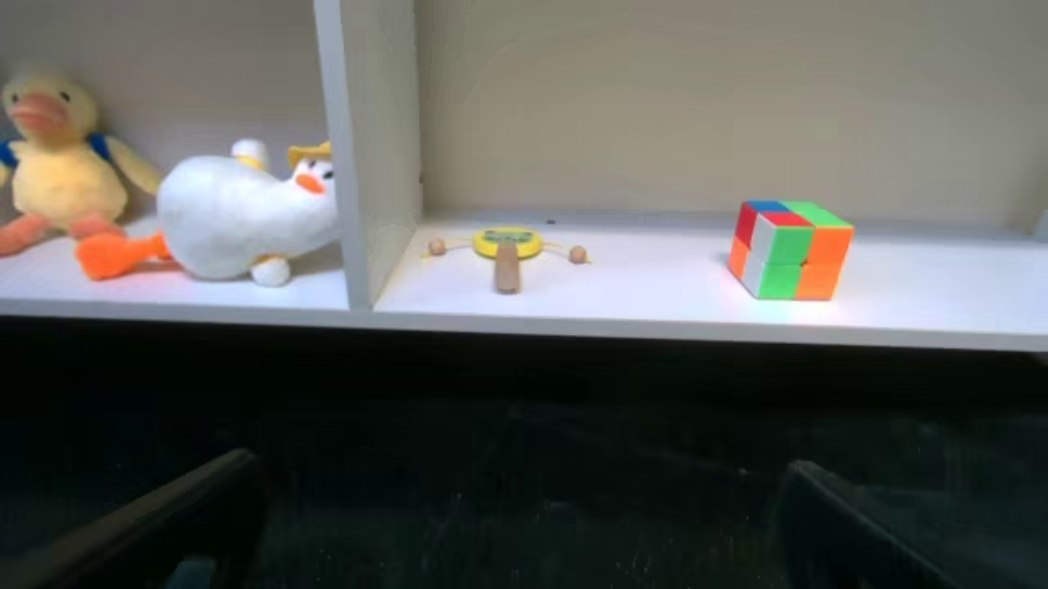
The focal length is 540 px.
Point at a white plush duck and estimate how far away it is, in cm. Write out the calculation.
Position in the image: (246, 220)
Endpoints: (205, 276), (210, 157)
Span in the image = √((210 - 205)² + (276 - 157)²) = 119 px
Physical span ≈ 7.3 cm
Depth = focal length · physical span / span in the image = 540 · 7.3 / 119 = 33.1 cm
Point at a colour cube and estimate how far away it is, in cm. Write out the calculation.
Position in the image: (791, 244)
Endpoints: (734, 239), (842, 263)
Span in the image = √((842 - 734)² + (263 - 239)²) = 111 px
Physical span ≈ 6.6 cm
Depth = focal length · physical span / span in the image = 540 · 6.6 / 111 = 32.1 cm
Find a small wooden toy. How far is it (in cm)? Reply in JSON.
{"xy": [503, 244], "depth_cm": 38.0}
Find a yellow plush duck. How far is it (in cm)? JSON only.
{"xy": [63, 157], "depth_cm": 38.0}
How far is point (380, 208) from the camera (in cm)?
32.5
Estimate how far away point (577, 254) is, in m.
0.379
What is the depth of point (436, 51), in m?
0.419
